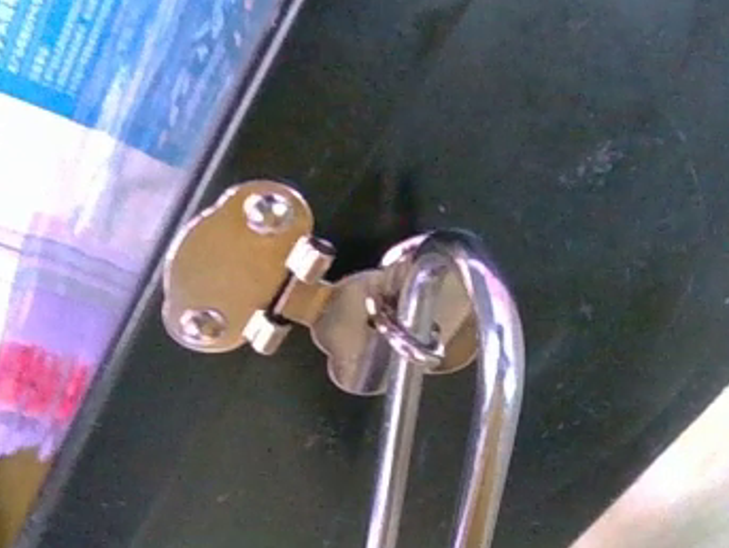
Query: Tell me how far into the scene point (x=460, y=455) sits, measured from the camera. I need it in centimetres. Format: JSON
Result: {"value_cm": 11.8}
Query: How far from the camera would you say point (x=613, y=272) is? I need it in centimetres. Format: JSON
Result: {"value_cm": 10.6}
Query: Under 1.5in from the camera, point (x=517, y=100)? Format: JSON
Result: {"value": false}
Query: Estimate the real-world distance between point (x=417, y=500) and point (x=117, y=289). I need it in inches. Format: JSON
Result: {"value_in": 2.1}
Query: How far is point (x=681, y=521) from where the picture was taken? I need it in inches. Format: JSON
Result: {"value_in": 4.7}
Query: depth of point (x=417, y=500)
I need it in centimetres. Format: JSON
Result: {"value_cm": 12.2}
